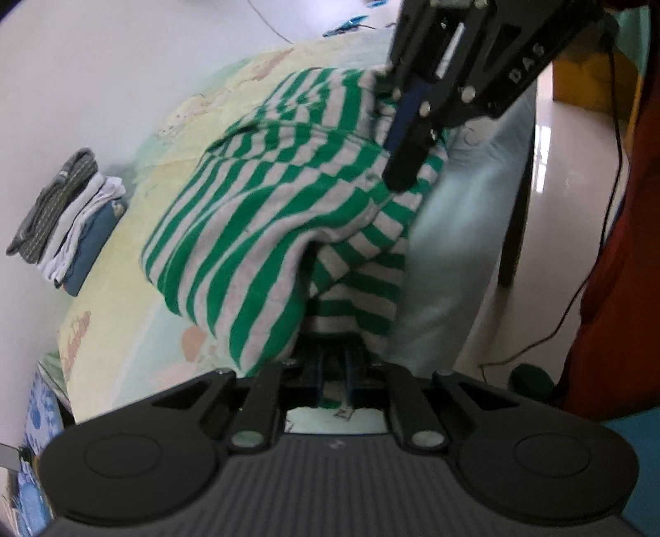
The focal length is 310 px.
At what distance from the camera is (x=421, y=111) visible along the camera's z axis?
4.53 inches

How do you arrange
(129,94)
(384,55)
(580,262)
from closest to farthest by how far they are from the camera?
(384,55)
(129,94)
(580,262)

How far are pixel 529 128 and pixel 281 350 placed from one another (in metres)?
0.252

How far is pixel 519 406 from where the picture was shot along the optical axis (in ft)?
0.203

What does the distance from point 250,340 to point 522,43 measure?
0.155m

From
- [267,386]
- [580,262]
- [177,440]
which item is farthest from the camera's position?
[580,262]

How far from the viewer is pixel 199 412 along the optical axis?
2.58 inches

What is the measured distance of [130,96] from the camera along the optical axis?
0.541m

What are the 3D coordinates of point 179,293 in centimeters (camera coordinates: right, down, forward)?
(-8.7, 0.9, 15.2)

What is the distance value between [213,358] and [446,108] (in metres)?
0.212

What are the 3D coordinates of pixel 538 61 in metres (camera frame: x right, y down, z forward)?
(0.066, -0.071, 0.068)

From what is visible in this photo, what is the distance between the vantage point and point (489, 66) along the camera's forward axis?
0.268 ft

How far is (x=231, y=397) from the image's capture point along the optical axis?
0.084 meters

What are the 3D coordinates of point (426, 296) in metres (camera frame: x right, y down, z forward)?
(0.047, 0.011, 0.165)

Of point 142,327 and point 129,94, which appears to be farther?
point 129,94

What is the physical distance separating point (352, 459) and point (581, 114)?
1893mm

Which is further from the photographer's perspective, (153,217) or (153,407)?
(153,217)

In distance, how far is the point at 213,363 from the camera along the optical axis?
206 mm

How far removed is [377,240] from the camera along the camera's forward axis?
5.82 inches

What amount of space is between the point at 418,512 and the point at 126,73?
89.6 cm

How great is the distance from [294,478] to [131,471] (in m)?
0.031

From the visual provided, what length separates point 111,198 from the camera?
43.3cm

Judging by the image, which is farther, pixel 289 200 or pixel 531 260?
pixel 531 260
